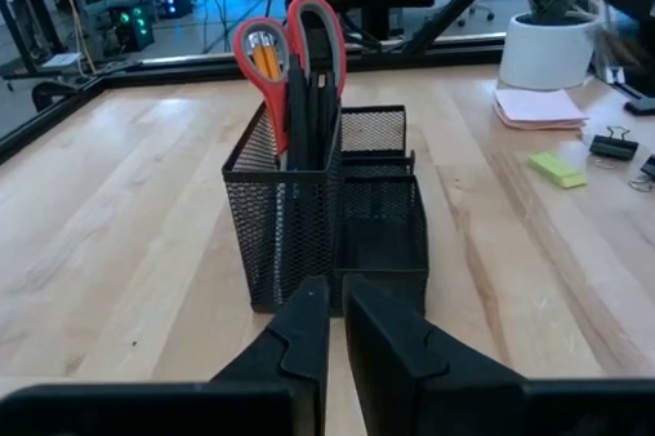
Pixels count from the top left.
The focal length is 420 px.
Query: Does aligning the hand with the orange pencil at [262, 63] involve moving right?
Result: No
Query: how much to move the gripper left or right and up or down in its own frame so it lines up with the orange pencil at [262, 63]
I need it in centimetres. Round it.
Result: Left by 3 centimetres, up by 6 centimetres
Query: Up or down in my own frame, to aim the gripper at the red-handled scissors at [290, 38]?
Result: Up
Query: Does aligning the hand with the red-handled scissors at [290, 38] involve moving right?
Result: No
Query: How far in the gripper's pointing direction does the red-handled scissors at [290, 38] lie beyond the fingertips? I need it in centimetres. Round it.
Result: 18 centimetres
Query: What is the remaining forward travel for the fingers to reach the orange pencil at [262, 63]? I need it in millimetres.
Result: 191 millimetres
